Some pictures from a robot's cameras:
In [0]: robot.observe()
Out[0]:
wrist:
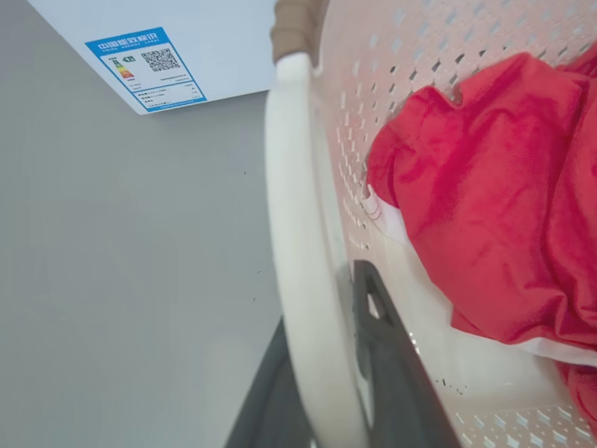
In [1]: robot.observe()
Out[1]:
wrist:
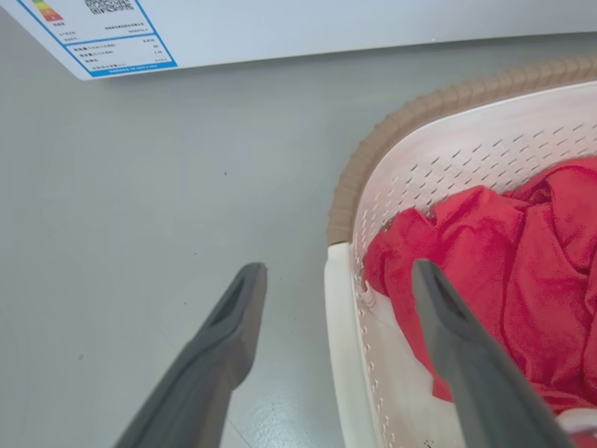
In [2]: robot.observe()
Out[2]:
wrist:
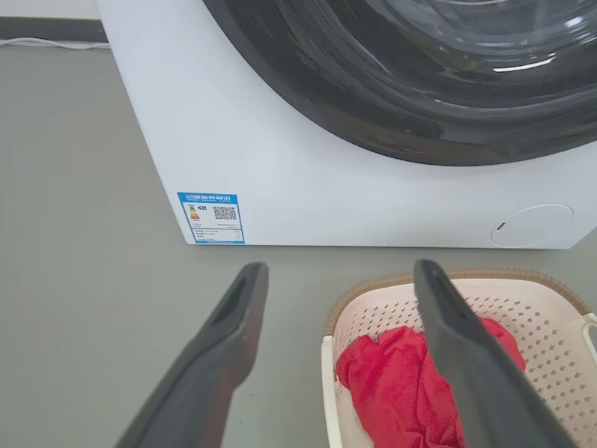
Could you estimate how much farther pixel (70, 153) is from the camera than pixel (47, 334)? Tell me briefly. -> Pixel (70, 153) is 184 millimetres farther back.
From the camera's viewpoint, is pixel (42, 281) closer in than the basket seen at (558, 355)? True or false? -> False
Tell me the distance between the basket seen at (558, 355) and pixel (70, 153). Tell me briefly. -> ~795 millimetres
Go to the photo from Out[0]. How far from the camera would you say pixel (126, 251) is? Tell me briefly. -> Estimated at 348 millimetres.
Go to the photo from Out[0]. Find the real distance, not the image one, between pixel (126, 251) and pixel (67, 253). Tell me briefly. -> approx 54 millimetres
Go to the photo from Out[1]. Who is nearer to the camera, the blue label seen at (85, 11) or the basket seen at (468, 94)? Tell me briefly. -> Pretty sure it's the basket.
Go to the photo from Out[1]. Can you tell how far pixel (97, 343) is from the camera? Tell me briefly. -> Close to 291 millimetres.
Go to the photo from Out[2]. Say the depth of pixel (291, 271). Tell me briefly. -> The depth is 554 millimetres.
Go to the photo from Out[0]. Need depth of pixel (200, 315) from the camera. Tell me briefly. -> 318 millimetres or so.
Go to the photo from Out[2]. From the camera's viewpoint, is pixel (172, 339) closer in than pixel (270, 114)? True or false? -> False
